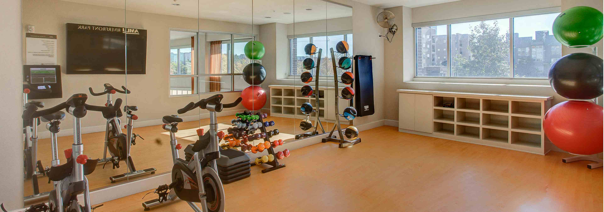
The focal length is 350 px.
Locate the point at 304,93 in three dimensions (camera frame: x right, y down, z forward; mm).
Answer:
(39, -181, 5199)

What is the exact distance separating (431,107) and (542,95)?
1.57 metres

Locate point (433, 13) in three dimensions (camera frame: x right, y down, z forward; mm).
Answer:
(2421, -1700, 6426)

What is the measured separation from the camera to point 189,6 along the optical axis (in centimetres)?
366

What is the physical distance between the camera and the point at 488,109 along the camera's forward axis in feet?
17.8

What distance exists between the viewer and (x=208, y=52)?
383cm

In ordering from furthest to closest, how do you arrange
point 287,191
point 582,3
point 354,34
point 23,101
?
point 354,34 → point 582,3 → point 287,191 → point 23,101

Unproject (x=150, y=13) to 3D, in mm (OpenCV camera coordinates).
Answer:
(-1466, -893, 3375)

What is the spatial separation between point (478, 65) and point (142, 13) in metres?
5.30

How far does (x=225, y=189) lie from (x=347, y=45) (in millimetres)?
3151

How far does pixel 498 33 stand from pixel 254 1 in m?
4.06

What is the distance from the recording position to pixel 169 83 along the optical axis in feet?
11.6

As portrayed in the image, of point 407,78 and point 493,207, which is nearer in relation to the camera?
point 493,207

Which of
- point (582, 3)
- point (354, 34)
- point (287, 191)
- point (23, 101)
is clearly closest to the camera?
point (23, 101)

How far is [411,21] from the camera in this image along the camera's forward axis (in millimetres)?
6754

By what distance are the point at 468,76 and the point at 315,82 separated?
2852mm

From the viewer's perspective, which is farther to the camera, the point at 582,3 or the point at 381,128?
the point at 381,128

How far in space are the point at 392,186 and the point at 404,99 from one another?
10.3ft

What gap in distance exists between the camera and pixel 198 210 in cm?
280

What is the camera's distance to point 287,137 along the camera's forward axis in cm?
505

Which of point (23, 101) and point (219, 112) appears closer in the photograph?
point (23, 101)

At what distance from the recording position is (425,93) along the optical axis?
6.00 meters

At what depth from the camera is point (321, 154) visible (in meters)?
4.84
